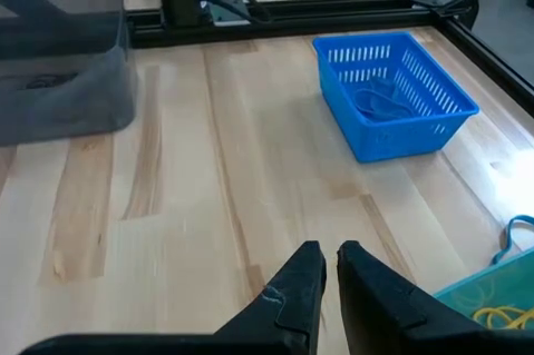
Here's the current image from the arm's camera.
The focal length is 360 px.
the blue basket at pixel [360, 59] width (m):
0.120
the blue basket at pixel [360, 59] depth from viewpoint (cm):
40.0
